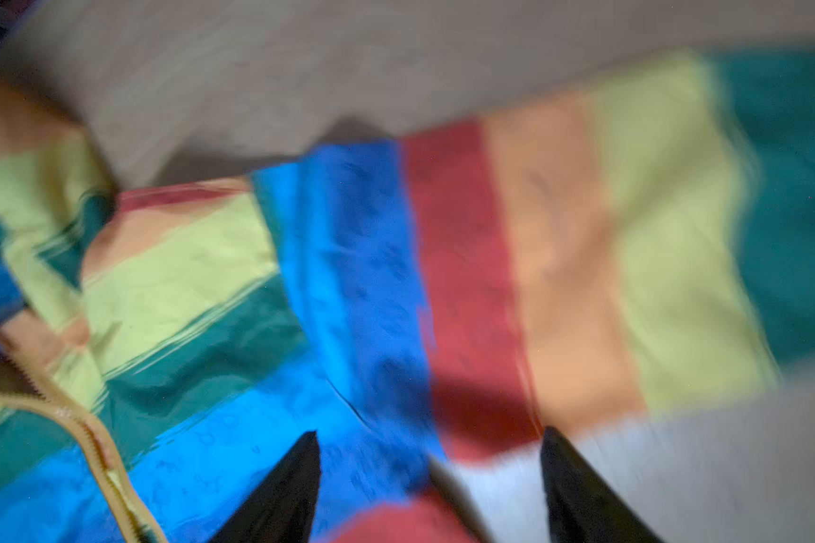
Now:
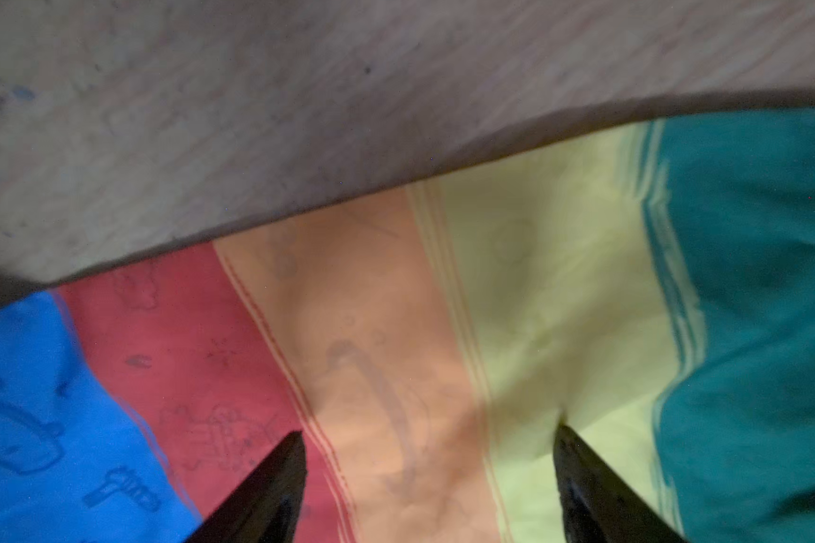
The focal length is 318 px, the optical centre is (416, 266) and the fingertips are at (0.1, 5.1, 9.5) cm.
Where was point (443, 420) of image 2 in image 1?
[587, 228]
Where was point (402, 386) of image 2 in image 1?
[563, 205]
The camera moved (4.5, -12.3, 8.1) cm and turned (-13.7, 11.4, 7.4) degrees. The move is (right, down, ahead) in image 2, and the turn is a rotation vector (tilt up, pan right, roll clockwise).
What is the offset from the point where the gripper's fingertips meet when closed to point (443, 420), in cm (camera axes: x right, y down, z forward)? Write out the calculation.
Same point in image 1: (587, 228)
Lens distortion: small
Corrected for the turn = (587, 228) rotated by (13.7, -11.4, -7.4) degrees = (510, 136)
Parallax in y = 136 - 420 = -284 px
Pixels from centre = 136 - 266 = -130 px
Depth = (focal length × move down - pixels from centre × move ahead) / parallax = (318 × (-12.3) - (-130) × 8.1) / (-284) = (-3911.4 - (-1053)) / (-284) = -2858.4 / (-284) = 10.1 cm
Right of the camera ≈ 0.9 cm
Down from the camera ≈ 4.6 cm
Offset = (right, down, depth) - fingertips = (0.9, 4.6, 10.1) - (0.1, 5.1, 9.5) = (0.8, -0.5, 0.6) cm
If I closed now, would that point be between the fingertips? maybe
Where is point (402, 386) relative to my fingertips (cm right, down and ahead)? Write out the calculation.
Same point in image 1: (563, 205)
Lens distortion: small
Corrected for the turn = (563, 205) rotated by (13.7, -11.4, -7.4) degrees = (487, 113)
Parallax in y = 113 - 386 = -273 px
Pixels from centre = 113 - 266 = -153 px
Depth = (focal length × move down - pixels from centre × move ahead) / parallax = (318 × (-12.3) - (-153) × 8.1) / (-273) = (-3911.4 - (-1239.3)) / (-273) = -2672.1 / (-273) = 9.8 cm
Right of the camera ≈ -0.4 cm
Down from the camera ≈ 3.4 cm
Offset = (right, down, depth) - fingertips = (-0.4, 3.4, 9.8) - (0.1, 5.1, 9.5) = (-0.5, -1.7, 0.3) cm
If I closed now, would that point be between the fingertips? maybe
